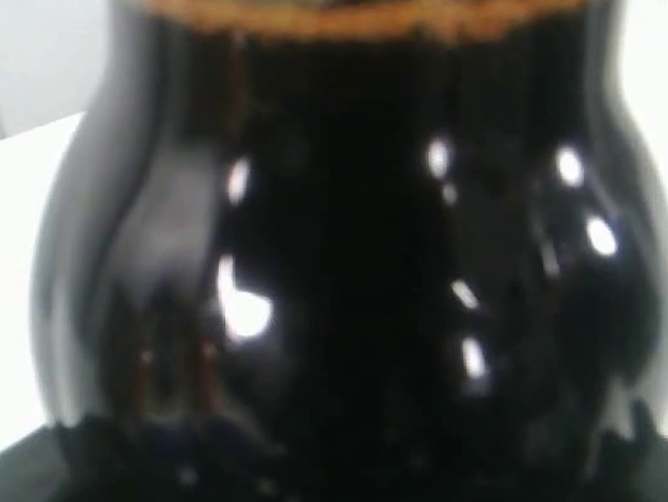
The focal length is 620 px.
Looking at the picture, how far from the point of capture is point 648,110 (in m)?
0.477

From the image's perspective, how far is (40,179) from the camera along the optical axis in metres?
0.420

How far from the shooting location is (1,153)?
44.6 centimetres

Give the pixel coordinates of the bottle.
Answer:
(353, 273)

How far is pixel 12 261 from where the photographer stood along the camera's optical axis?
0.355 m

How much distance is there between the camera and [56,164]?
432 millimetres

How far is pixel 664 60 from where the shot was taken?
55.2 centimetres

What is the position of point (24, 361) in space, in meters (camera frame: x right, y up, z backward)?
(-0.144, -0.051, -0.301)

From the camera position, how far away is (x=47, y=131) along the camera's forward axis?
0.471 meters

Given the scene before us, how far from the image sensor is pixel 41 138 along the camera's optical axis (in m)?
0.463
